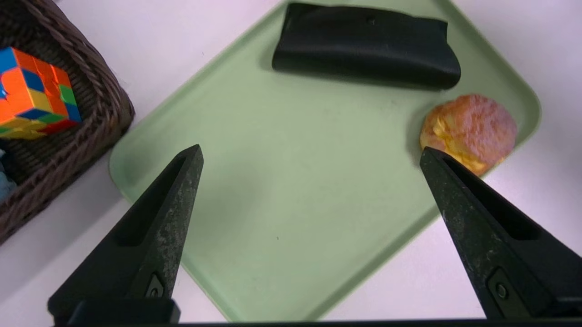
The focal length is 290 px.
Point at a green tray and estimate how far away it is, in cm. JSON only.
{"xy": [314, 200], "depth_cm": 30.2}
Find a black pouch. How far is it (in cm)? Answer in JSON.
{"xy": [384, 46], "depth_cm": 26.7}
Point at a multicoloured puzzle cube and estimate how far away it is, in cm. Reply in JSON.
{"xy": [39, 110], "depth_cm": 24.0}
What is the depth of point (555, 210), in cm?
29.5
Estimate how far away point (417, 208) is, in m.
0.299
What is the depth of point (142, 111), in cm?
31.2
